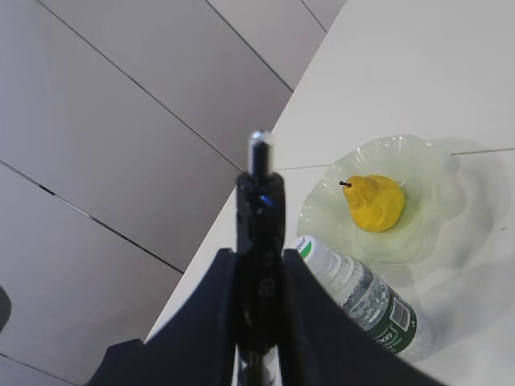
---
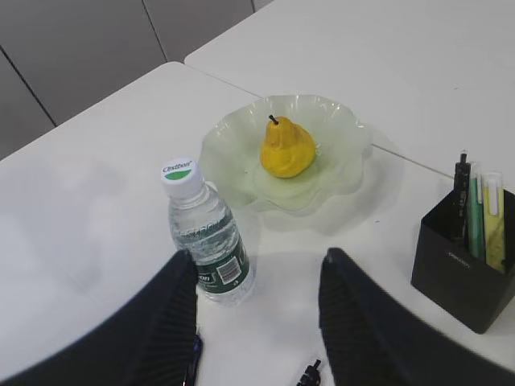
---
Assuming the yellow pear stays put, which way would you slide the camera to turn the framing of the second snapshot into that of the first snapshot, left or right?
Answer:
left
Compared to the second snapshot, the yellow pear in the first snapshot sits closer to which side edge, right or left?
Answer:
right
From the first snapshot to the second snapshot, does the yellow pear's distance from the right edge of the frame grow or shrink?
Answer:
grow
